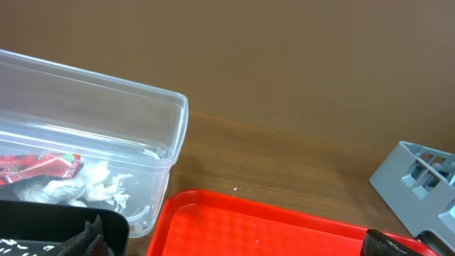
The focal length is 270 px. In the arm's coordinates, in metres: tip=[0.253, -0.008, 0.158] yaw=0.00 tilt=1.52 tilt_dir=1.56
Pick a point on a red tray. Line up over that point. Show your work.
Red tray: at (236, 246)
Going straight down, the gripper lands: below the picture
Gap right in the picture ≈ 0.054 m
Gap up in the picture ≈ 0.150 m
Picture right, in the arm's axes = (cos(yaw), sin(yaw)) = (cos(0.00), sin(0.00)) = (1.000, 0.000)
Picture up, in the arm's axes = (-sin(yaw), cos(yaw)) = (0.000, 1.000)
Move = gap right × picture right + gap up × picture up = 0.054 × (1.000, 0.000) + 0.150 × (0.000, 1.000) = (0.054, 0.150) m
Target = tip + move = (0.253, -0.008) + (0.054, 0.150) = (0.307, 0.142) m
Distance to move = √(0.054² + 0.150²) = 0.159 m
Lined up already (within 0.02 m)? 0.159 ≥ 0.02, so no
